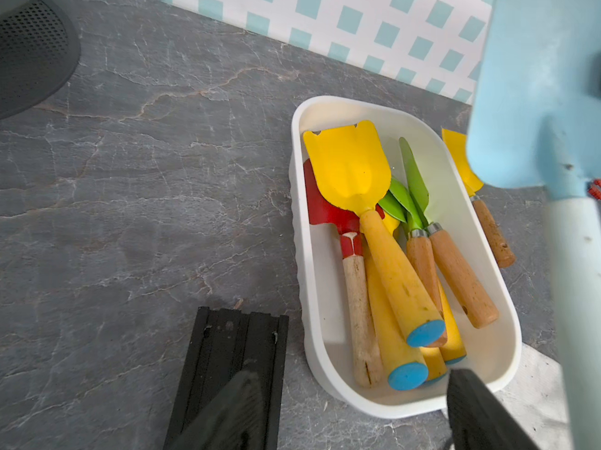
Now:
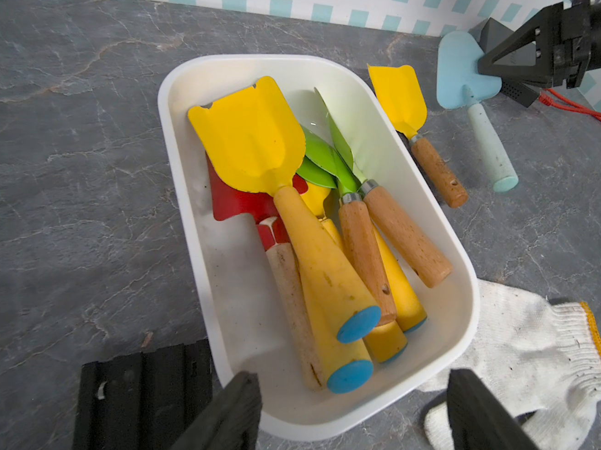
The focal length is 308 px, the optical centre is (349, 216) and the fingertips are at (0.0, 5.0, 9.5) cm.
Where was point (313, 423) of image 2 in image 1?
[370, 400]
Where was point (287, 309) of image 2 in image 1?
[353, 311]
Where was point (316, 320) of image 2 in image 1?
[384, 323]
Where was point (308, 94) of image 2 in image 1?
[394, 141]
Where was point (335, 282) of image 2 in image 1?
[412, 294]
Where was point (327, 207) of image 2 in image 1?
[395, 237]
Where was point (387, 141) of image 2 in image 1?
[455, 195]
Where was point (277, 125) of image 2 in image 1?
[368, 160]
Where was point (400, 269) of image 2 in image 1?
[450, 305]
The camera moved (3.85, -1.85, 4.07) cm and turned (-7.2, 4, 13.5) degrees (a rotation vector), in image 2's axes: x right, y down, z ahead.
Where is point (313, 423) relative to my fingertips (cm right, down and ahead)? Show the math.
In image 1: (370, 400)
Lens distortion: small
With the camera's turn undone = (370, 400) rotated by (7.2, -4, -13.5) degrees = (383, 344)
Parallax in y = 344 - 423 = -79 px
Pixels from centre = 344 - 216 = 128 px
Depth = (focal length * move down - pixels from centre * move ahead) / parallax = (308 * (-1.85) - 128 * 4.07) / (-79) = (-569.8 - 520.96) / (-79) = -1090.76 / (-79) = 13.8 cm
Right of the camera: about -1.6 cm
Down from the camera: about 8.8 cm
Offset = (right, down, depth) - fingertips = (-1.6, 8.8, 13.8) - (0.0, 5.0, 9.5) = (-1.6, 3.8, 4.3) cm
Would the fingertips close on that exact spot? no
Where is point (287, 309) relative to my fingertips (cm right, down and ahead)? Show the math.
In image 1: (353, 311)
Lens distortion: small
With the camera's turn undone = (353, 311) rotated by (7.2, -4, -13.5) degrees = (349, 269)
Parallax in x = 349 - 287 = 62 px
Pixels from centre = 349 - 349 = 0 px
Depth = (focal length * move right - pixels from centre * move ahead) / parallax = (308 * 3.85 - 0 * 4.07) / 62 = (1185.8 - 0) / 62 = 1185.8 / 62 = 19.1 cm
Right of the camera: about -3.9 cm
Down from the camera: about 5.5 cm
Offset = (right, down, depth) - fingertips = (-3.9, 5.5, 19.1) - (0.0, 5.0, 9.5) = (-3.9, 0.5, 9.6) cm
Would the fingertips close on that exact spot? no
